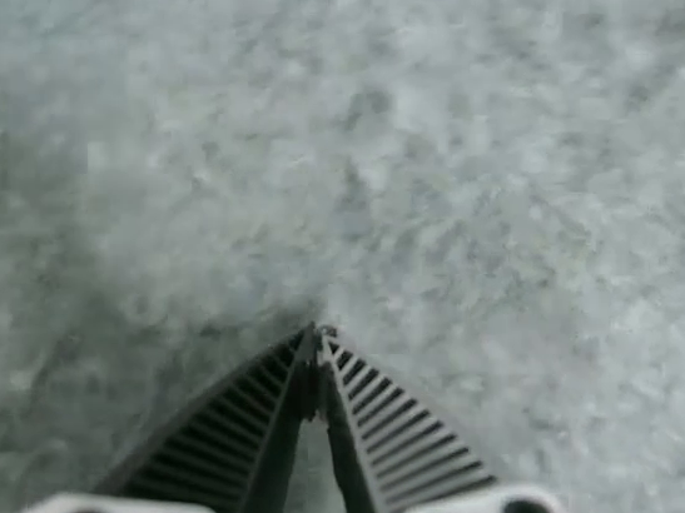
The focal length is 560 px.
The distance from the camera to the bare grey desk at (473, 142) is 5in.
The range from the camera to pixel (152, 6) is 6in.
Pixel (226, 464) lies at roughly 3in from the camera.
Pixel (544, 267) sits 5in from the camera.
The estimated depth of pixel (470, 352) from the camera is 5in.
The distance separating pixel (243, 148) and the bare grey desk at (473, 142) is roughly 2in.
Comparing how far pixel (243, 148) and pixel (387, 512) are from the camera, the nearer is pixel (387, 512).
